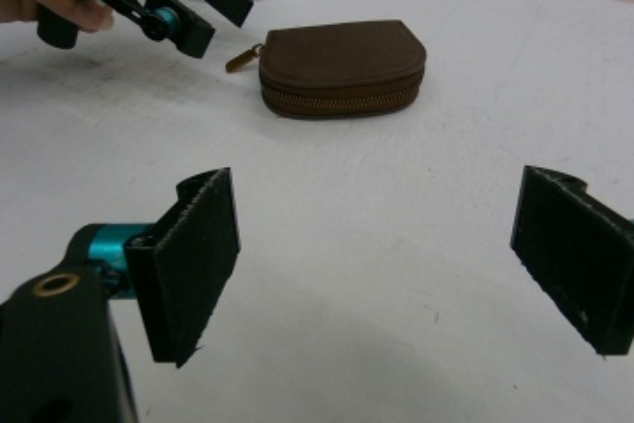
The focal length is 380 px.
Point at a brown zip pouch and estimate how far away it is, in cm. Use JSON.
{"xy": [342, 66], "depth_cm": 23.1}
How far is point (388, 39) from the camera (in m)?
0.254
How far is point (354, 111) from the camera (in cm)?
23.4
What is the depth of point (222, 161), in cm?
21.6
